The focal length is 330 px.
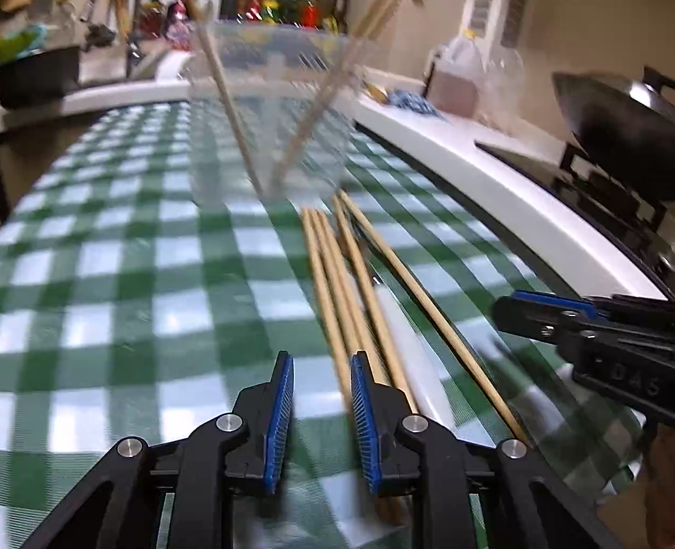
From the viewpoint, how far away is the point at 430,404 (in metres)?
0.141

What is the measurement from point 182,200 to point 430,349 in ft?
0.750

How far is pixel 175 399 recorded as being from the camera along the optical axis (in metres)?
0.126

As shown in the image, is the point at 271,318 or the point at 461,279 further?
the point at 461,279

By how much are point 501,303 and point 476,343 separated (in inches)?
1.87

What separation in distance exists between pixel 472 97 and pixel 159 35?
42.02 inches

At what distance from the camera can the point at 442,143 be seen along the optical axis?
0.378m

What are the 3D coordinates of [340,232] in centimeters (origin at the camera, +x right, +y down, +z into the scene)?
(0.3, -3.2, 25.2)

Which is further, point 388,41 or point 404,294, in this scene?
point 388,41

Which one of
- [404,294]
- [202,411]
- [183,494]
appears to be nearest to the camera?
[183,494]

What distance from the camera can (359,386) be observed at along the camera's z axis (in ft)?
0.345

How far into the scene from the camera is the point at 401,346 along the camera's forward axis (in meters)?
0.167

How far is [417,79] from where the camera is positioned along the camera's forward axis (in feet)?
2.741

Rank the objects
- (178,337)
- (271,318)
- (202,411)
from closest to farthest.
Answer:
(202,411), (178,337), (271,318)

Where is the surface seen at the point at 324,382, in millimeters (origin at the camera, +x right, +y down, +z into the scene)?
(-6, 51, 151)

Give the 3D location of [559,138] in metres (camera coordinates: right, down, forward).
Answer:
(0.619, -0.373, 0.702)

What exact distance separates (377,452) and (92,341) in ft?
0.497

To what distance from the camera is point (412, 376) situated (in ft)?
0.502

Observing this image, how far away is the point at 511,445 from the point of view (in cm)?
6.7

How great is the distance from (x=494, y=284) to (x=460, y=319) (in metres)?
0.065

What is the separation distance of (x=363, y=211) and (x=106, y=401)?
0.826 feet

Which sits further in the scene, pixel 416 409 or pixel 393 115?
pixel 393 115

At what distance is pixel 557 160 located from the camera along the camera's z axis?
687mm
